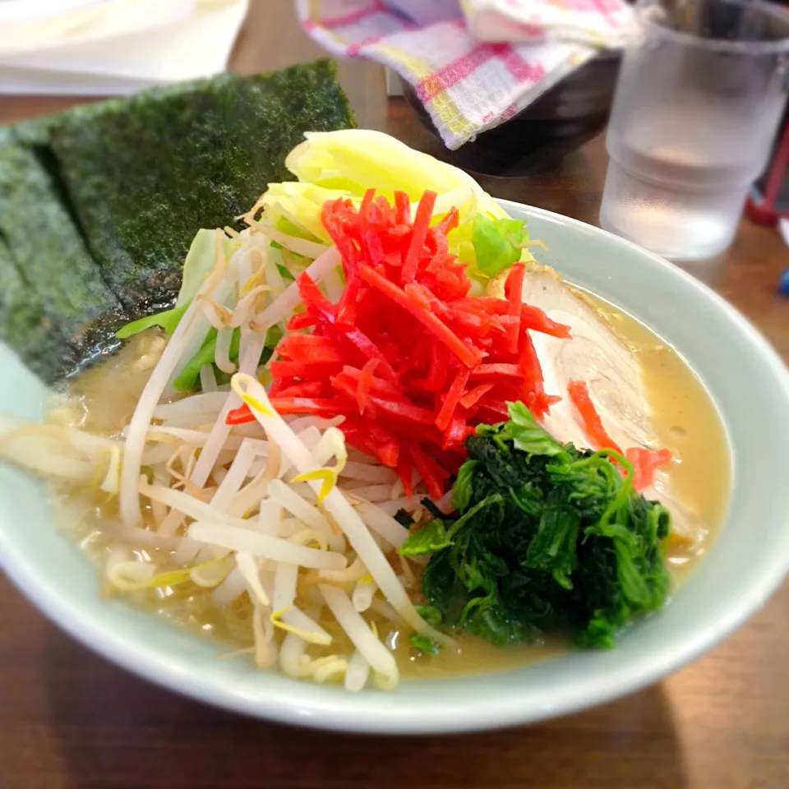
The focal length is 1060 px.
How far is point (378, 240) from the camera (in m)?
0.277
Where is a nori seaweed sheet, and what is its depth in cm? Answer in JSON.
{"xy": [183, 164], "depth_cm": 32.5}
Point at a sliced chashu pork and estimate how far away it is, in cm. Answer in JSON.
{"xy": [600, 377], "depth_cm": 31.2}
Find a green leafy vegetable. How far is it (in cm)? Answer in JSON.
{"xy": [544, 541], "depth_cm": 24.4}
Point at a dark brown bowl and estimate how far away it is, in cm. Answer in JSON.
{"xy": [539, 123], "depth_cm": 40.7}
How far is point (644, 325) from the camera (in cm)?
33.9
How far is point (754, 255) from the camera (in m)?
0.398
